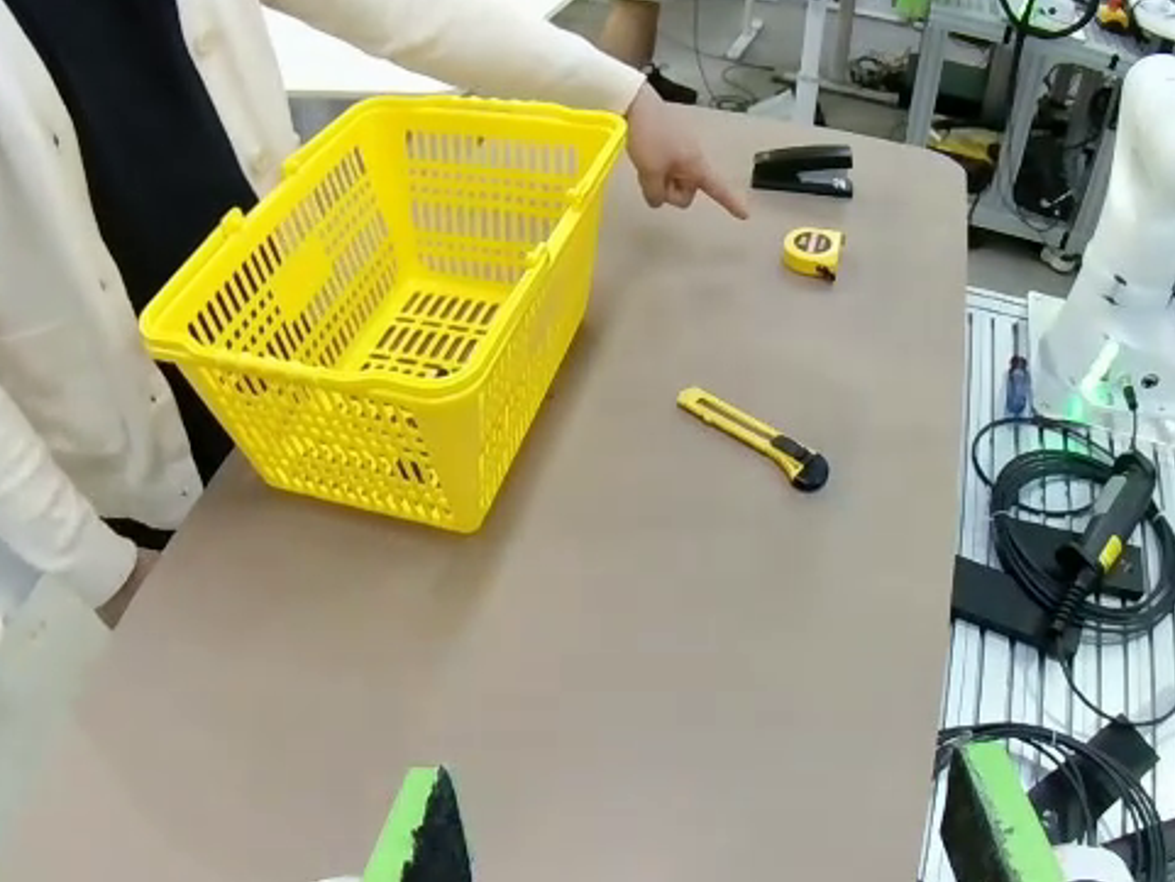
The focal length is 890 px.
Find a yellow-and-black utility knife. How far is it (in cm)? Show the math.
Location: (751, 433)
Endpoints: (680, 396), (827, 483)
Size in pixels = √((827 - 680)² + (483 - 396)²) = 171 px
Real size ≈ 14.5 cm
Distance = focal length × real size / size in pixels = 890 × 14.5 / 171 = 75.5 cm
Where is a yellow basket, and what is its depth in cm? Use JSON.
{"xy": [387, 304], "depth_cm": 79.4}
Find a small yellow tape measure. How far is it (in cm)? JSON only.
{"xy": [812, 252], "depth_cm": 85.7}
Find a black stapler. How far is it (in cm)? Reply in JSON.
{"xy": [800, 169], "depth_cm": 95.7}
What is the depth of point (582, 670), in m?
0.58
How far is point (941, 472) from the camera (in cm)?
70.7
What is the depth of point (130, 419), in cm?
64.0
